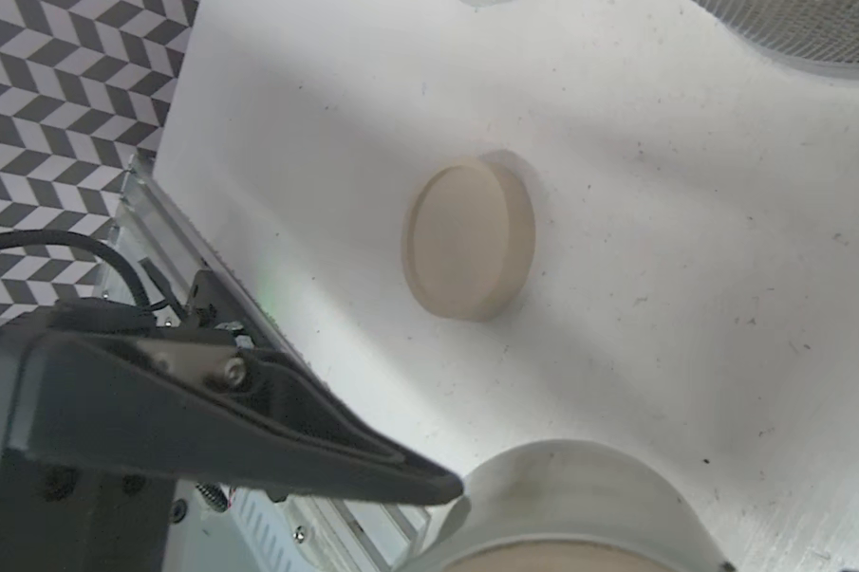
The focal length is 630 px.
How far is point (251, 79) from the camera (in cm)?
49.6
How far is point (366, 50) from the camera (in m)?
0.41
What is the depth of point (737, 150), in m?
0.26
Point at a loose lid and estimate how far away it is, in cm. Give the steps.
Location: (473, 238)
Edge pixels: (469, 157), (469, 322)
Span in pixels = 322 − 157 = 165 px
Physical span ≈ 7.9 cm
Distance = focal length × physical span ÷ span in pixels = 630 × 7.9 ÷ 165 = 30.2 cm
